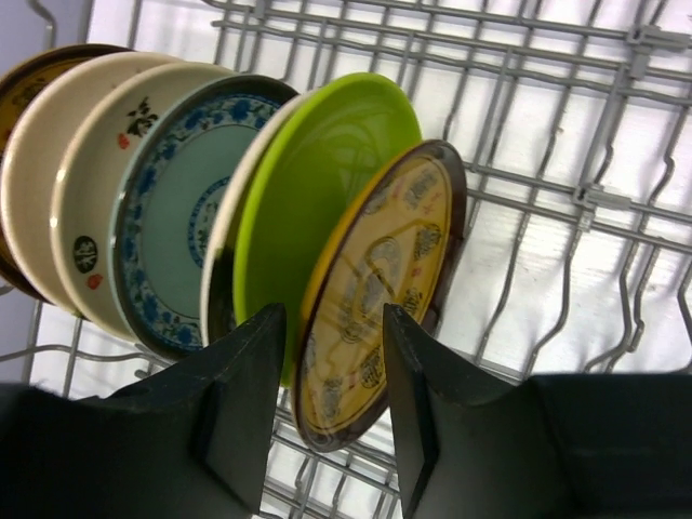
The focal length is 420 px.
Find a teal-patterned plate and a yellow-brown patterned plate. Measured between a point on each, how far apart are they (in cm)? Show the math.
Teal-patterned plate: pixel (176, 178), depth ~ 18.8 cm
Yellow-brown patterned plate: pixel (393, 249), depth ~ 20.6 cm
Difference across the image ~ 10.3 cm
Depth difference = 20.6 - 18.8 = 1.8 cm
Total distance = sqrt(difference across the image**2 + depth difference**2) = sqrt(10.3**2 + 1.8**2) = 10.5 cm
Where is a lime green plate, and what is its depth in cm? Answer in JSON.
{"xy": [357, 123], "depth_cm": 18.4}
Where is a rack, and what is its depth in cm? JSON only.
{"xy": [563, 102], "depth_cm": 23.3}
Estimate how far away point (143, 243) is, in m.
0.181
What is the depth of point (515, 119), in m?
0.242
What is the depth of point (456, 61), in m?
0.246
